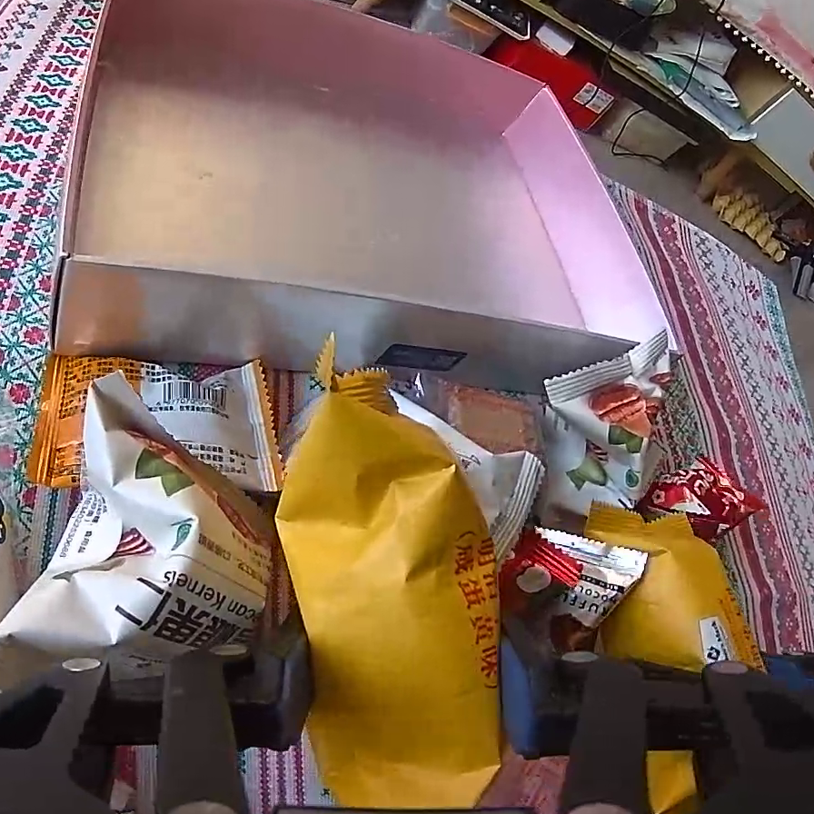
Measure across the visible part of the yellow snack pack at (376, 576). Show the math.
Real span ≈ 4.1 cm
Opposite edges: (294, 589), (496, 559)
Span in pixels = √((496 - 294)² + (589 - 559)²) = 204 px
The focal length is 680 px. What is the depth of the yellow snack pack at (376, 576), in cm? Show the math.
Distance from the camera = focal length × real span / span in pixels = 680 × 4.1 / 204 = 13.7 cm
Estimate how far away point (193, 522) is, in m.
0.14
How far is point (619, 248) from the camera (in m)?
0.31
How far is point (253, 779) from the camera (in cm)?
17.0
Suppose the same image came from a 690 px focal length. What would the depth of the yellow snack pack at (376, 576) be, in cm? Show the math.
Distance from the camera = focal length × real span / span in pixels = 690 × 4.1 / 204 = 13.9 cm
